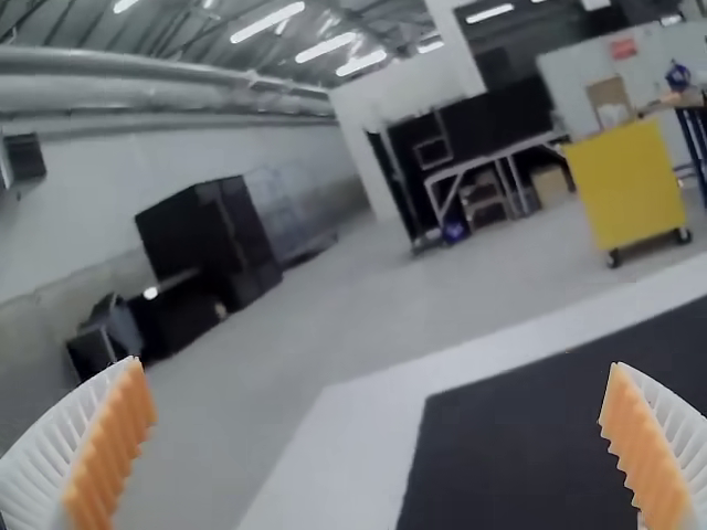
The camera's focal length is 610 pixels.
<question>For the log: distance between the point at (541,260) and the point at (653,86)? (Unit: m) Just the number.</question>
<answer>4.02</answer>
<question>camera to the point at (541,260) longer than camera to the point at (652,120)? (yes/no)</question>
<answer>yes</answer>
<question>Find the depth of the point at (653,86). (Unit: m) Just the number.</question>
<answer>7.15</answer>
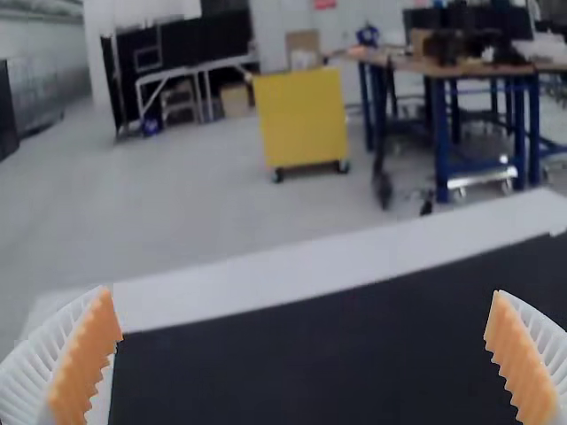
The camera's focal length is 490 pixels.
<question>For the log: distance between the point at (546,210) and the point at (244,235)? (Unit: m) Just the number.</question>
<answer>2.37</answer>
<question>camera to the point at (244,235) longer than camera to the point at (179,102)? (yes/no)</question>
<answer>no</answer>
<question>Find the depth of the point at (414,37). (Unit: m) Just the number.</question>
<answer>3.40</answer>
